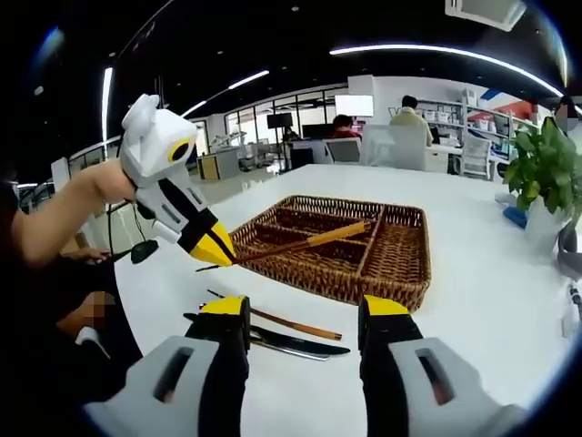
nearer of point x=323, y=174 and point x=459, y=194: point x=459, y=194
point x=345, y=109 distance from lens: 103.4 in
distance camera to point x=392, y=143: 42.2 in
point x=317, y=248 depth from viewpoint: 13.6 in
depth at point x=421, y=318: 7.7 in
point x=462, y=172 range from camera: 73.4 in
